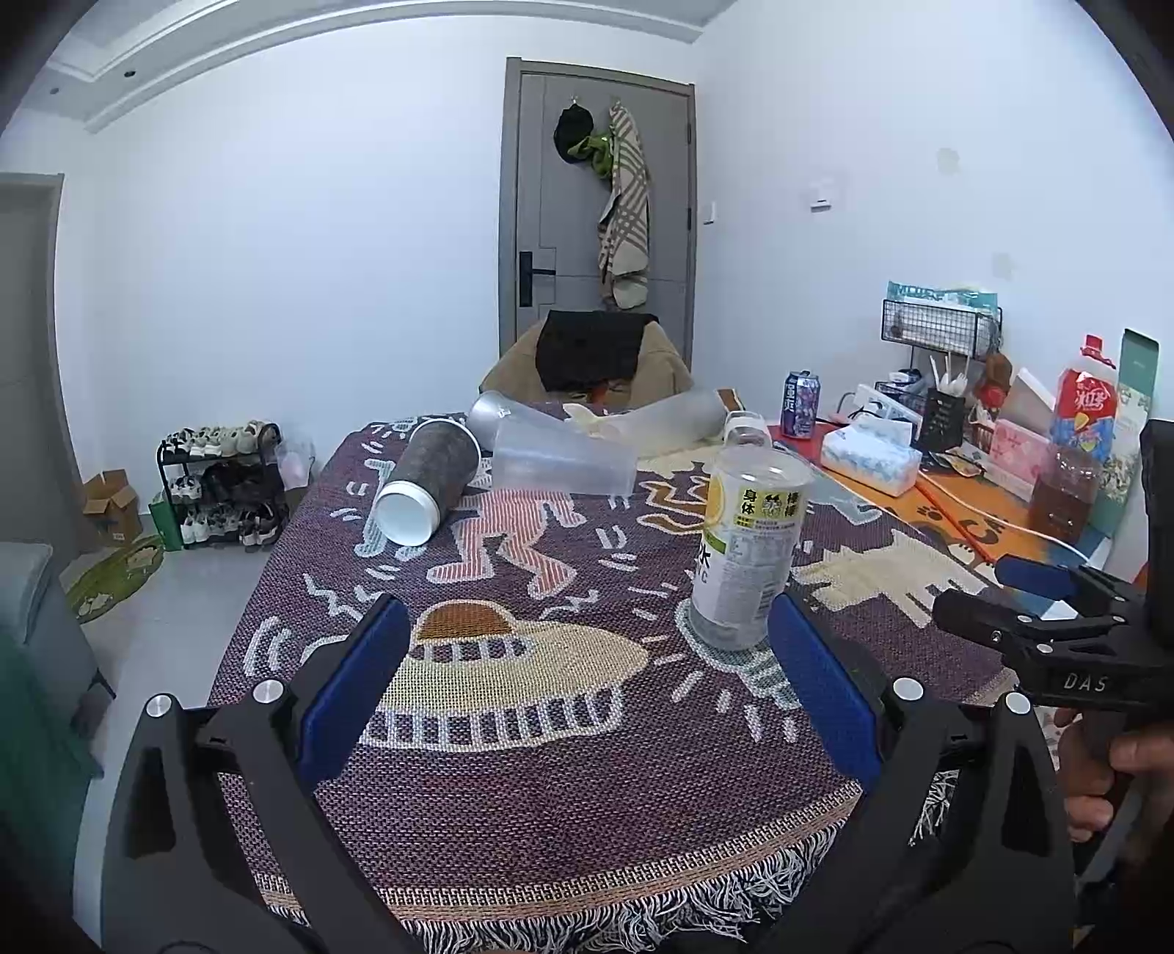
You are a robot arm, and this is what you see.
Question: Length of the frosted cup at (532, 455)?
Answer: 0.156 meters.

